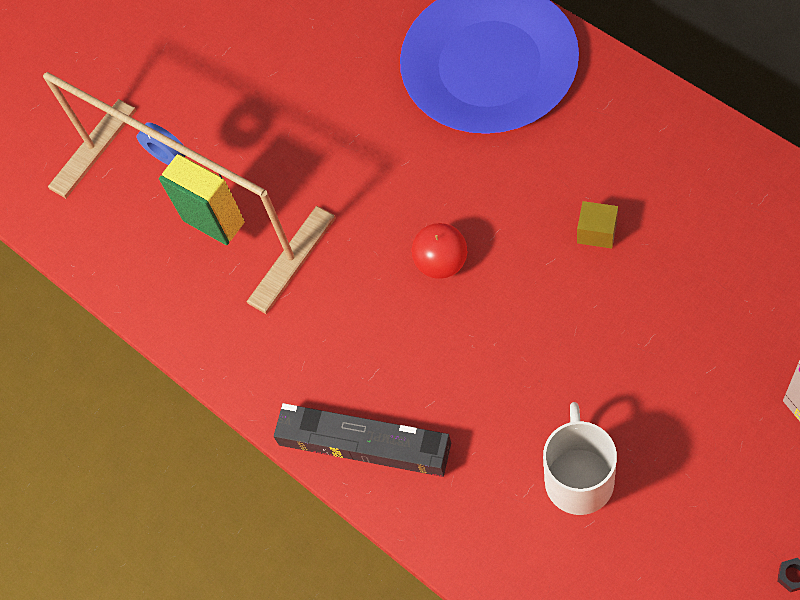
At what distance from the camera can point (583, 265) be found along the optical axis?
1708 millimetres

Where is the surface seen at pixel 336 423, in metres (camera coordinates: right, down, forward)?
(-0.076, 0.148, 1.620)

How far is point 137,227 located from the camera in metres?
1.81

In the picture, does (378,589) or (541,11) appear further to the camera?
(378,589)

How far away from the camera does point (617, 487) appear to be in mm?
1586

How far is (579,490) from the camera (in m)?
1.49

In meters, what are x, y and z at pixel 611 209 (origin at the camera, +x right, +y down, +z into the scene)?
(0.265, -0.113, 1.690)

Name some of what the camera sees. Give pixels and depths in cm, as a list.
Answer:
- box (363, 439): 160.8 cm
- block (597, 224): 168.3 cm

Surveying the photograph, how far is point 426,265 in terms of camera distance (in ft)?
5.51

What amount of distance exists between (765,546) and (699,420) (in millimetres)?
165

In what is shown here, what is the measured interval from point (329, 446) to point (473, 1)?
674mm

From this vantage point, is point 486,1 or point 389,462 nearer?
point 389,462

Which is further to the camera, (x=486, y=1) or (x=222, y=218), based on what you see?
(x=486, y=1)

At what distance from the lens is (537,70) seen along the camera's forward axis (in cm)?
183.0

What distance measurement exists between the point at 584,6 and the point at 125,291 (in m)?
0.89

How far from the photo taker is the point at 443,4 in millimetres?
1875

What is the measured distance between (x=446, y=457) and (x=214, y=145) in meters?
0.56

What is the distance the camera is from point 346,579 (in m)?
2.40
